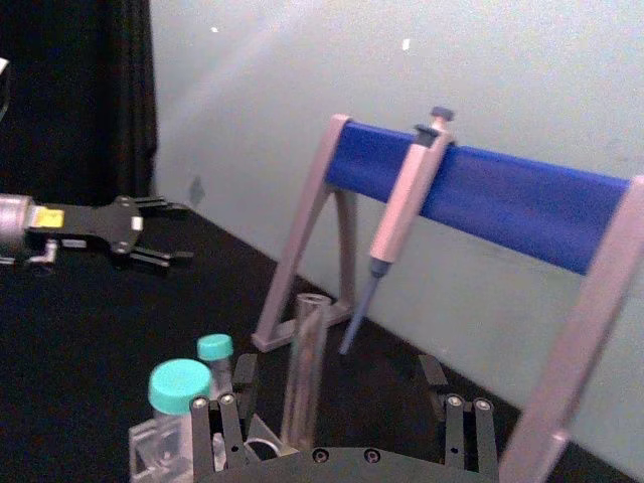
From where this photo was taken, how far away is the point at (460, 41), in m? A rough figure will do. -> 0.43 metres
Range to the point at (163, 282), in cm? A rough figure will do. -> 58 centimetres
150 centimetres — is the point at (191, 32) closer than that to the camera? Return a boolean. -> true
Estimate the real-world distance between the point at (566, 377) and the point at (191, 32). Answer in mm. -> 849 millimetres
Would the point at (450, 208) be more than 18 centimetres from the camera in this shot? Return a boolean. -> true
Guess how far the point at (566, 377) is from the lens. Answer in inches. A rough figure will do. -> 10 inches
